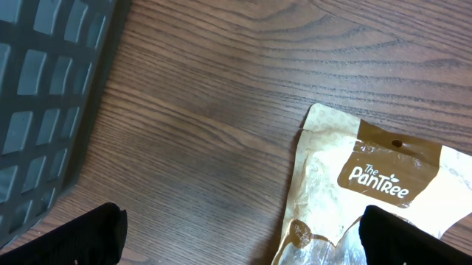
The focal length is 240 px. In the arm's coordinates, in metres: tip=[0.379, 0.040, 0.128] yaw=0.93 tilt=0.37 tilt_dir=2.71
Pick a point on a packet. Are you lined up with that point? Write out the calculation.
Packet: pixel (364, 165)
Going straight down, the gripper lands at: (247, 155)
Gap right in the picture ≈ 0.100 m
Gap up in the picture ≈ -0.003 m
Picture right, in the arm's axes = (cos(yaw), sin(yaw)) = (cos(0.93), sin(0.93)) = (0.598, 0.802)
Picture up, in the arm's axes = (-sin(yaw), cos(yaw)) = (-0.802, 0.598)
Move = gap right · picture right + gap up · picture up = 0.100 · (0.598, 0.802) + (-0.003) · (-0.802, 0.598) = (0.062, 0.078) m
Goal = tip + move = (0.379, 0.040) + (0.062, 0.078) = (0.441, 0.118) m
Length of the move = √(0.062² + 0.078²) = 0.100 m
Lined up (within 0.02 m)? 0.100 ≥ 0.02, so no
